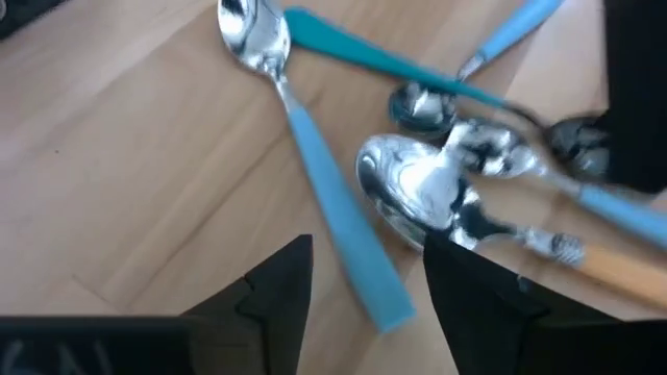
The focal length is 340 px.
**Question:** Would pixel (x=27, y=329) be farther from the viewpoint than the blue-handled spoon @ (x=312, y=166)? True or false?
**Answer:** false

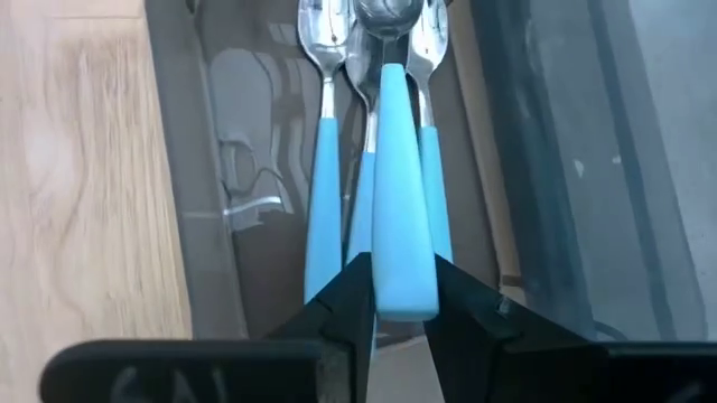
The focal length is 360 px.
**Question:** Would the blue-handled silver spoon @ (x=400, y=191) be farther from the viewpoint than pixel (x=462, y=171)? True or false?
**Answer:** false

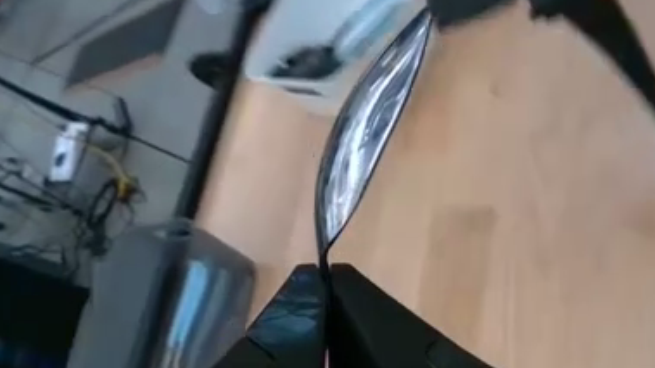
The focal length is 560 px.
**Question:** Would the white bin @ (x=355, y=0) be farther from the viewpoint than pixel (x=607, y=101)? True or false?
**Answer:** true

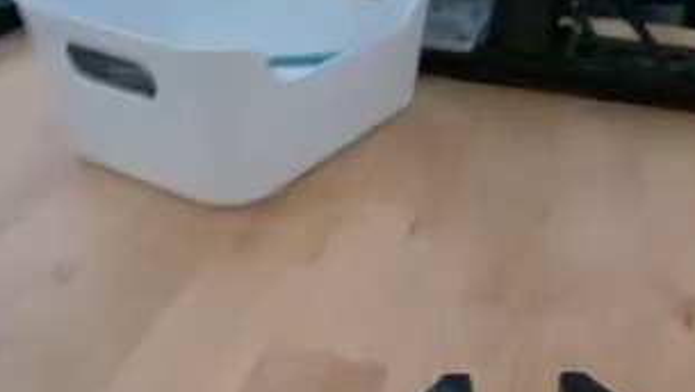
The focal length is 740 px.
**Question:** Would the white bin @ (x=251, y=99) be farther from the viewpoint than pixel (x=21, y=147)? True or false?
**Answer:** false

